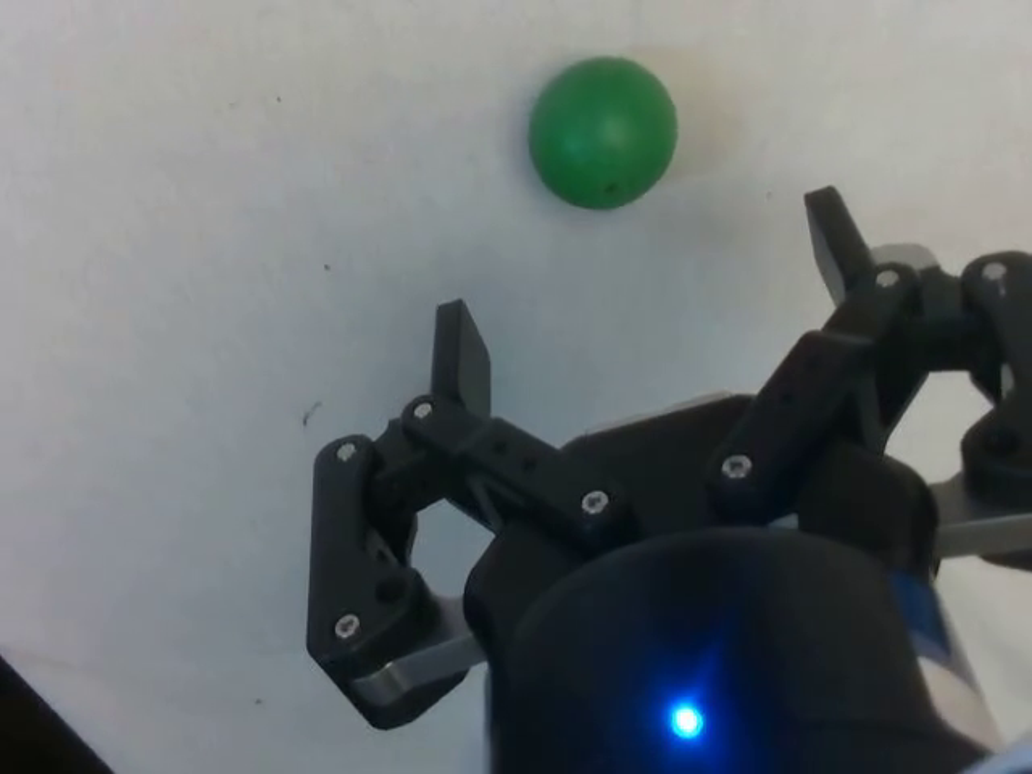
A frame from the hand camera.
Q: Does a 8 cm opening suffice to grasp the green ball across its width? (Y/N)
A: Y.
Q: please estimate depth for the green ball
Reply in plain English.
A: Depth: 27.6 cm.
